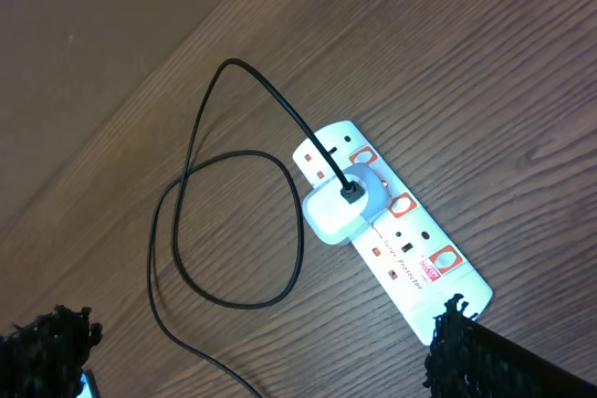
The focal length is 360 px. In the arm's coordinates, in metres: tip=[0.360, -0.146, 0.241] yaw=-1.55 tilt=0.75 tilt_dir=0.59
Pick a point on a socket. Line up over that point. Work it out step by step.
Socket: pixel (397, 230)
Going straight down, the gripper lands at: (388, 287)
Gap right in the picture ≈ 0.010 m
Gap up in the picture ≈ 0.046 m
Picture right, in the arm's axes = (cos(yaw), sin(yaw)) = (cos(-1.55), sin(-1.55)) = (0.021, -1.000)
Picture up, in the arm's axes = (-sin(yaw), cos(yaw)) = (1.000, 0.021)
Move = gap right · picture right + gap up · picture up = 0.010 · (0.021, -1.000) + 0.046 · (1.000, 0.021) = (0.046, -0.009) m
Target = tip + move = (0.360, -0.146) + (0.046, -0.009) = (0.406, -0.155) m
Length of the move = √(0.046² + (-0.009)²) = 0.047 m
Lined up to begin with (within 0.02 m)? 0.047 ≥ 0.02, so no
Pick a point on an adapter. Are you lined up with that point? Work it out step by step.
Adapter: pixel (338, 212)
Going straight down, the gripper lands at: (388, 287)
Gap right in the picture ≈ -0.031 m
Gap up in the picture ≈ 0.059 m
Picture right, in the arm's axes = (cos(yaw), sin(yaw)) = (cos(-1.55), sin(-1.55)) = (0.021, -1.000)
Picture up, in the arm's axes = (-sin(yaw), cos(yaw)) = (1.000, 0.021)
Move = gap right · picture right + gap up · picture up = -0.031 · (0.021, -1.000) + 0.059 · (1.000, 0.021) = (0.058, 0.032) m
Target = tip + move = (0.360, -0.146) + (0.058, 0.032) = (0.418, -0.114) m
Length of the move = √(0.058² + 0.032²) = 0.066 m
Lined up (within 0.02 m)? 0.066 ≥ 0.02, so no
